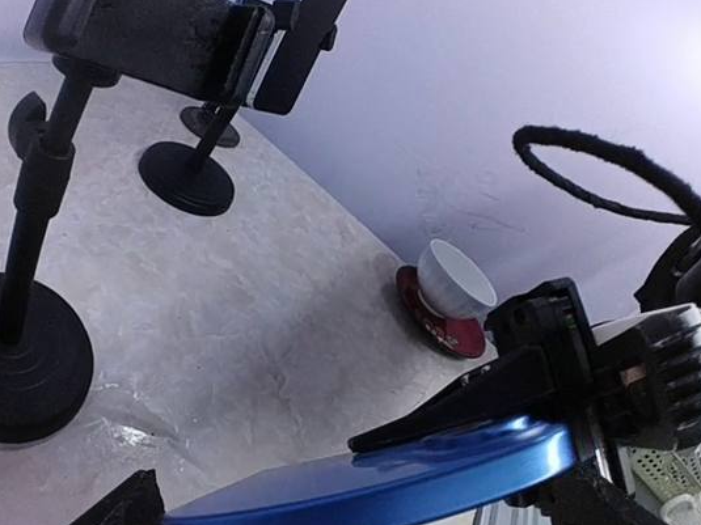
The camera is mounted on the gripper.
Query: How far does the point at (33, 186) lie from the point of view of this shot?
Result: 0.153 meters
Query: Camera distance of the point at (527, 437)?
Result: 0.066 meters
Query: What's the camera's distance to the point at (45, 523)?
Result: 0.170 meters
